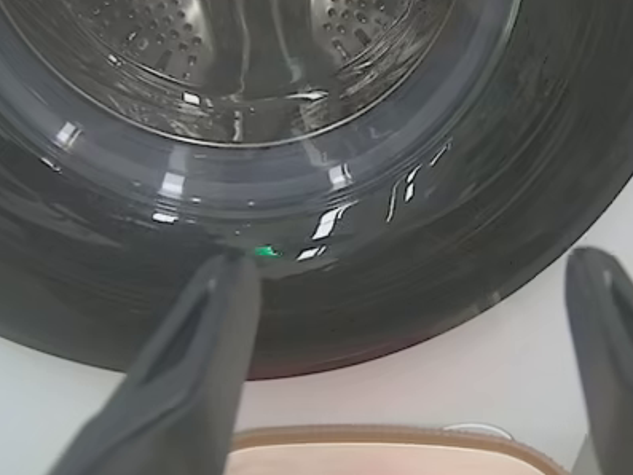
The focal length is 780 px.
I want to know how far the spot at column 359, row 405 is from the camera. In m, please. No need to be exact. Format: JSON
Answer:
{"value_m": 0.59}
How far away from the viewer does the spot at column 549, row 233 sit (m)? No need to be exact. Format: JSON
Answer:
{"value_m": 0.46}
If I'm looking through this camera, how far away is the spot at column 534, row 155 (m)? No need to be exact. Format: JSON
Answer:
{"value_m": 0.44}
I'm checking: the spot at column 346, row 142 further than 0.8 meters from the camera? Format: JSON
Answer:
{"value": false}
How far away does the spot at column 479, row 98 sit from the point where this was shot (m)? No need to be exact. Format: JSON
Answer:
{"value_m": 0.46}
